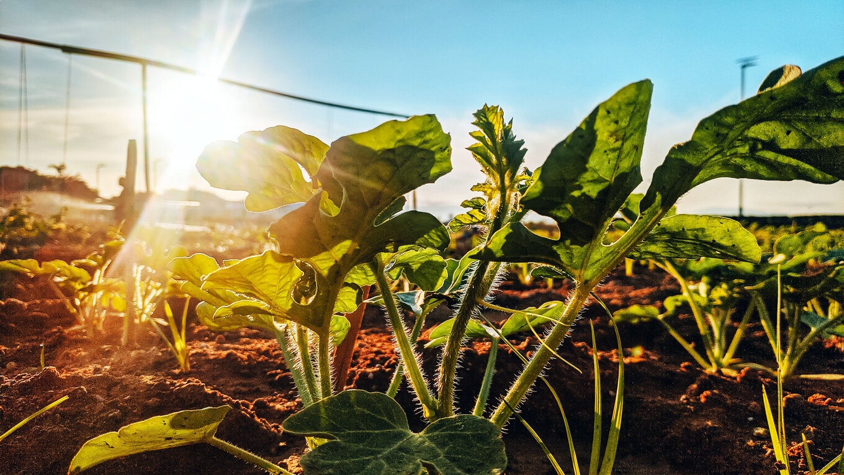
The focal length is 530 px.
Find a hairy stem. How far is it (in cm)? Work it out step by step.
Pixel: (459, 333)
Edges: (437, 412), (484, 262)
Apparent size = √((484 - 437)² + (412 - 262)²) = 157 px
True size ≈ 5.8 cm
Depth = focal length · true size / apparent size = 530 · 5.8 / 157 = 19.6 cm
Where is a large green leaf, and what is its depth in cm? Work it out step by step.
Pixel: (354, 215)
Edges: (270, 303), (439, 124)
Apparent size = √((439 - 270)² + (303 - 124)²) = 246 px
True size ≈ 7.8 cm
Depth = focal length · true size / apparent size = 530 · 7.8 / 246 = 16.8 cm
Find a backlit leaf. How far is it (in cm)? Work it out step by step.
Pixel: (150, 436)
Edges: (71, 461), (228, 411)
Apparent size = √((228 - 71)² + (461 - 411)²) = 165 px
True size ≈ 5.7 cm
Depth = focal length · true size / apparent size = 530 · 5.7 / 165 = 18.3 cm
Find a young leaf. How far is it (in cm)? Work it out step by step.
Pixel: (581, 185)
Edges: (522, 261), (651, 85)
Apparent size = √((651 - 522)² + (261 - 85)²) = 218 px
True size ≈ 6.8 cm
Depth = focal length · true size / apparent size = 530 · 6.8 / 218 = 16.5 cm
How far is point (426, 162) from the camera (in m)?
0.163
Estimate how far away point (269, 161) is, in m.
0.214
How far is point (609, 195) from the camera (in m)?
0.170
